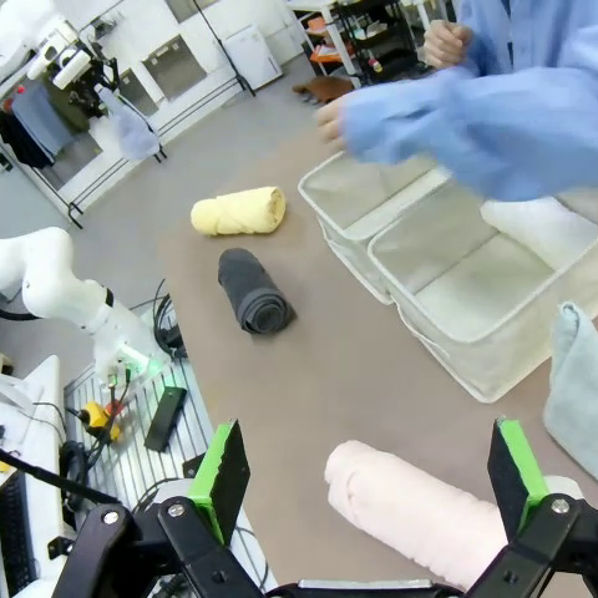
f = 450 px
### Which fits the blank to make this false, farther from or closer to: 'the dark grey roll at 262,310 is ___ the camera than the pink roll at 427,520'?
closer to

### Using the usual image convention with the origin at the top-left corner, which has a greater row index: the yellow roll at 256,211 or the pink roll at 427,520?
the pink roll

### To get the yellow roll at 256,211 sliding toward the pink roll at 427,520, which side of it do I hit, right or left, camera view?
left

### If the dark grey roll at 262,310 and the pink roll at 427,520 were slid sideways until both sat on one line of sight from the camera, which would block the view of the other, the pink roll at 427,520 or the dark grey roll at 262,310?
the pink roll

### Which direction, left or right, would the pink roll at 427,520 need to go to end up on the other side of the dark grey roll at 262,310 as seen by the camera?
left

